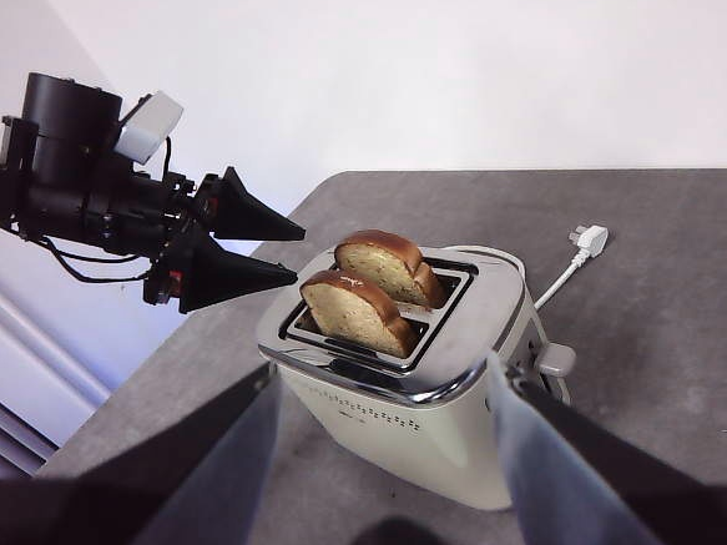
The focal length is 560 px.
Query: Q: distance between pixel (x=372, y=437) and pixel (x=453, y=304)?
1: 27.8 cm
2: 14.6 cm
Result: 2
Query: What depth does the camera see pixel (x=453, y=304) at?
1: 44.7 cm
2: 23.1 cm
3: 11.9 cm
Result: 1
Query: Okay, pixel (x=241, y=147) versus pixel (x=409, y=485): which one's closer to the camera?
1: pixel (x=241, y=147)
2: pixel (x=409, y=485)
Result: 2
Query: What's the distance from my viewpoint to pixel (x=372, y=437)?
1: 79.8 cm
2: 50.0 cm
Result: 2
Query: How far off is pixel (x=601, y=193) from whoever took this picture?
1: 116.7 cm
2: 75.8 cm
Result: 2
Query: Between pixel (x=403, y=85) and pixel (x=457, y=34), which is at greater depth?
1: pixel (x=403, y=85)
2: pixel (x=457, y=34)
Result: 1
